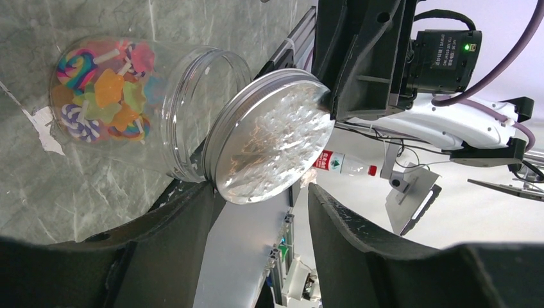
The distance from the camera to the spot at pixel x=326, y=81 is 161 millimetres.
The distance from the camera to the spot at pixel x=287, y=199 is 827 millimetres.
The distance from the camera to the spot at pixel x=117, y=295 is 60 millimetres.
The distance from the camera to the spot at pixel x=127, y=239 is 72 millimetres.
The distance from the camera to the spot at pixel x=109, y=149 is 173 millimetres.
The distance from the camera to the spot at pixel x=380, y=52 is 196 millimetres.
